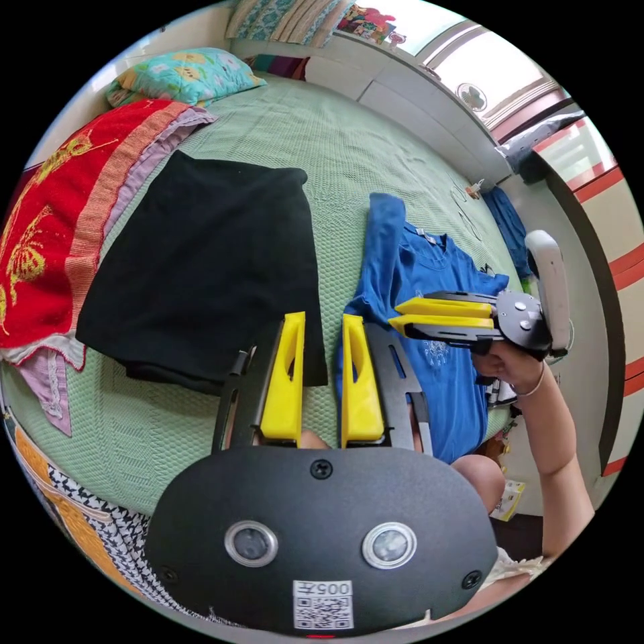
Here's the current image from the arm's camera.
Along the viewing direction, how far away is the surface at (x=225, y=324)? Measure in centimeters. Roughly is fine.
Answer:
21 cm
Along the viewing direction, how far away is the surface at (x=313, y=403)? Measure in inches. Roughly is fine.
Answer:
10 in
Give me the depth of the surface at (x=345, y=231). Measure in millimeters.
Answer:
331 mm
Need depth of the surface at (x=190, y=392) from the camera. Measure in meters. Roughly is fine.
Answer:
0.20 m
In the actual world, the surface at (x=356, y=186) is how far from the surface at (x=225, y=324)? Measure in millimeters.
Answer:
445 mm
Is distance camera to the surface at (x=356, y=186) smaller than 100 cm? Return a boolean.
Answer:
True
